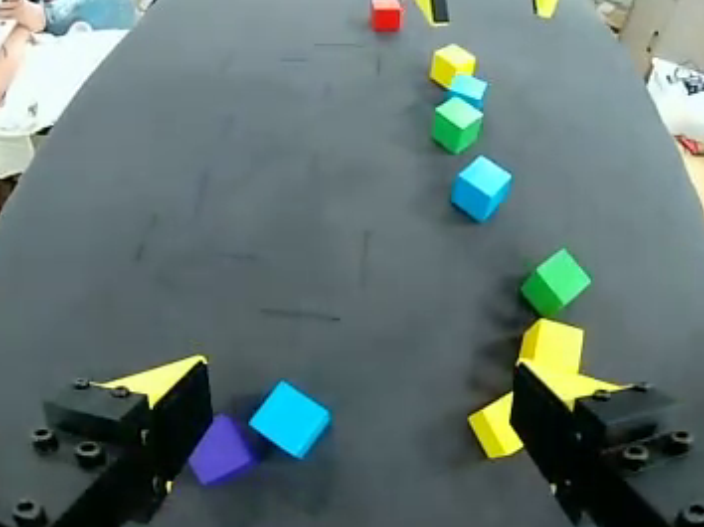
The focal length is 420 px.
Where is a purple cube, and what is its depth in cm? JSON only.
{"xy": [223, 452], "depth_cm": 18.0}
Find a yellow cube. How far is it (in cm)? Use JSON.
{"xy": [452, 62], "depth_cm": 37.0}
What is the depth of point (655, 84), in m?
1.48
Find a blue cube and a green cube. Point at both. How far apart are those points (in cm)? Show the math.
Blue cube: at (484, 183), depth ~ 28.5 cm
Green cube: at (456, 122), depth ~ 32.1 cm
Gap across the image ~ 5.3 cm
Depth gap = 32.1 - 28.5 = 3.6 cm
Distance = sqrt(gap across the image**2 + depth gap**2) = sqrt(5.3**2 + 3.6**2) = 6.4 cm
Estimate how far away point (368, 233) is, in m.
0.29
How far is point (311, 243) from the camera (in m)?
0.29
